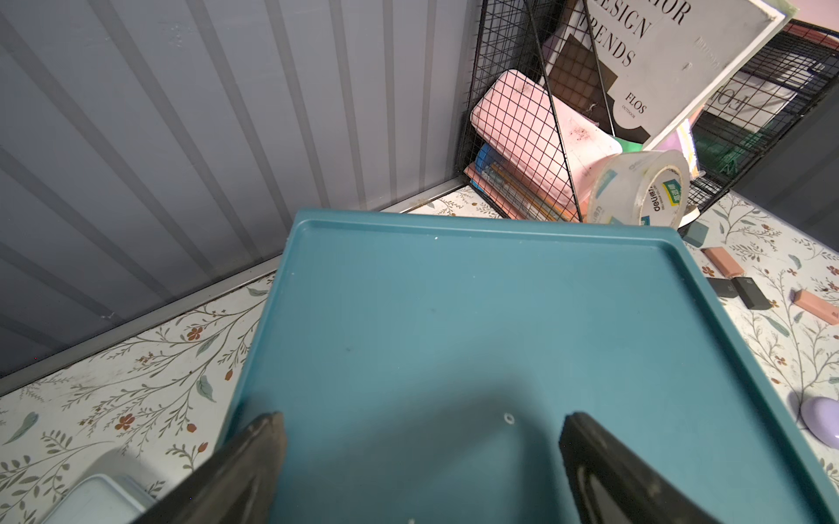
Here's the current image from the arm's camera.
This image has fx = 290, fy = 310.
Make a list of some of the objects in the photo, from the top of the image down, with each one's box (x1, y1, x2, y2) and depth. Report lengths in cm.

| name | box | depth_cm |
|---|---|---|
| pink pouch | [471, 70, 622, 210] | 39.9 |
| clear tape roll | [586, 151, 690, 228] | 29.8 |
| teal plastic tray | [222, 210, 839, 524] | 11.5 |
| teal block | [682, 221, 708, 248] | 46.1 |
| white plastic container | [42, 474, 155, 524] | 23.6 |

